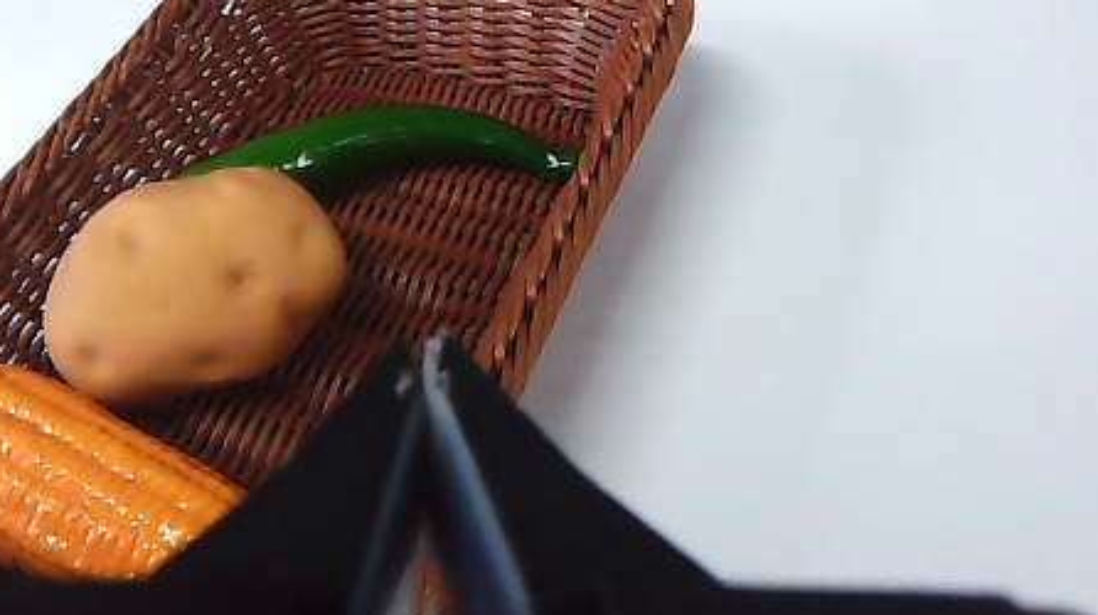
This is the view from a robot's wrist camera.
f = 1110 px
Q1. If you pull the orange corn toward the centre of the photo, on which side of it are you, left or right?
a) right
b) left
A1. a) right

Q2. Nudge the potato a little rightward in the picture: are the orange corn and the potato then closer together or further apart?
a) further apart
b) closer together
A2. a) further apart

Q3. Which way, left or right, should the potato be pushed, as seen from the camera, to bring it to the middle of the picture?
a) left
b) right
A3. b) right

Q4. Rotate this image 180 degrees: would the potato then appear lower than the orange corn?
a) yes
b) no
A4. a) yes

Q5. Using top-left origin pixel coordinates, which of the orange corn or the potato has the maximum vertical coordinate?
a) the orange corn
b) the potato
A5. a) the orange corn

